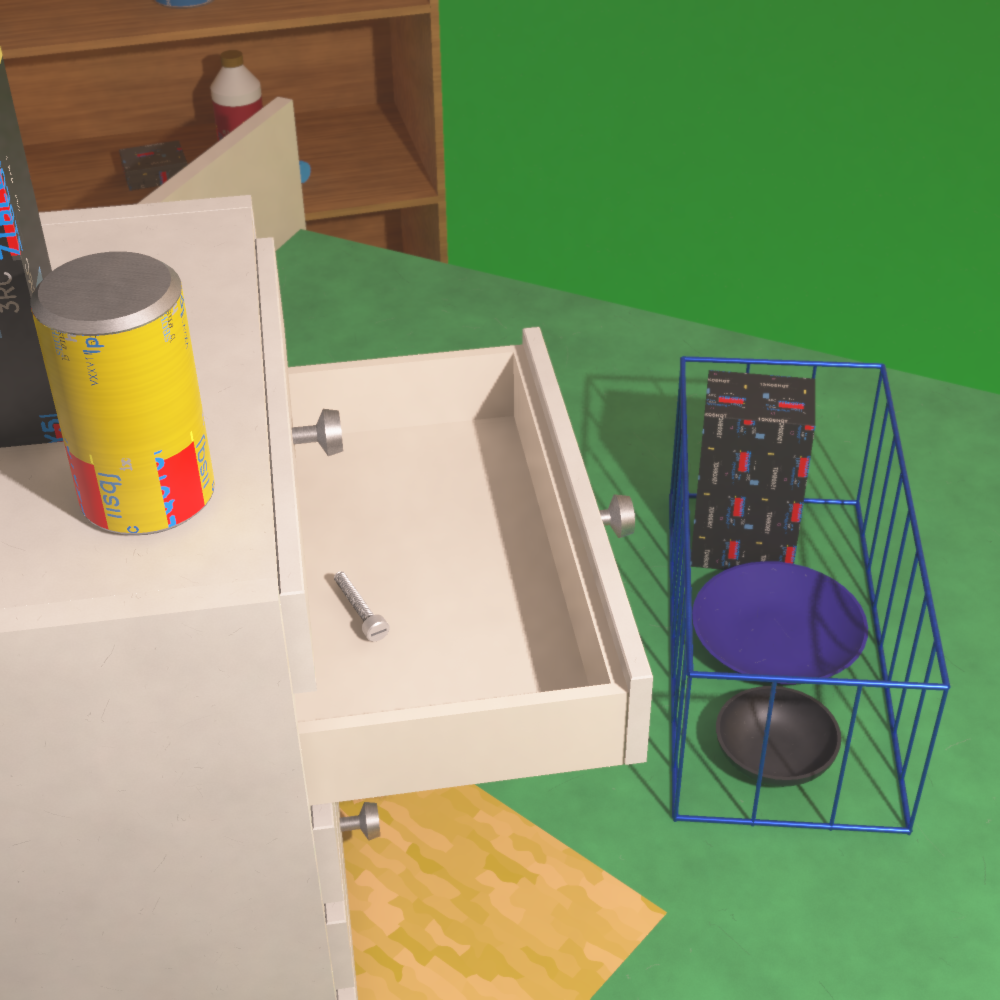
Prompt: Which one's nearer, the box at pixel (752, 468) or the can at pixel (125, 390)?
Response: the can

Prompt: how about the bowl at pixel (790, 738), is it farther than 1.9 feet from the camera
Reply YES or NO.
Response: YES

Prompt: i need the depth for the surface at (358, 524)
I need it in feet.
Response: ~3.3 feet

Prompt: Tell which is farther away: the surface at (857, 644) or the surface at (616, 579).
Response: the surface at (857, 644)

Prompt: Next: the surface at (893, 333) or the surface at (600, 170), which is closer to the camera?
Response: the surface at (893, 333)

